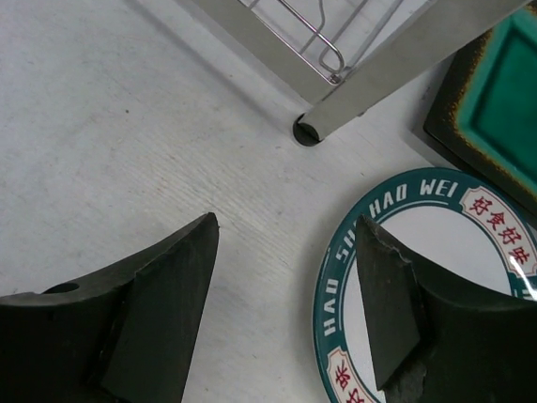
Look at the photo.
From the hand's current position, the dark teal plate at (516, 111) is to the right.
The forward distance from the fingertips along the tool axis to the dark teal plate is 17.0 cm.
